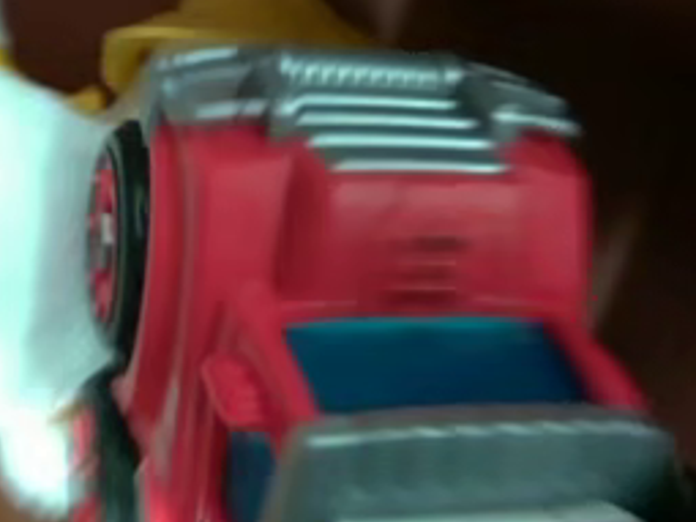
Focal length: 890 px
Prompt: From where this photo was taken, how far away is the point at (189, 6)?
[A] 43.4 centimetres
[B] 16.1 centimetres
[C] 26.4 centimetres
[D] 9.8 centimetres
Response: B

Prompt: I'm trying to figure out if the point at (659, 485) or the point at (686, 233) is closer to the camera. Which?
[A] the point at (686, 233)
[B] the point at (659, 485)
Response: B

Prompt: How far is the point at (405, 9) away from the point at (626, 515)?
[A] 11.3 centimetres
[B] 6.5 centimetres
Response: A

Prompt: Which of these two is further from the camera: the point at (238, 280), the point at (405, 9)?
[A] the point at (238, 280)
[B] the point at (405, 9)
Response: B

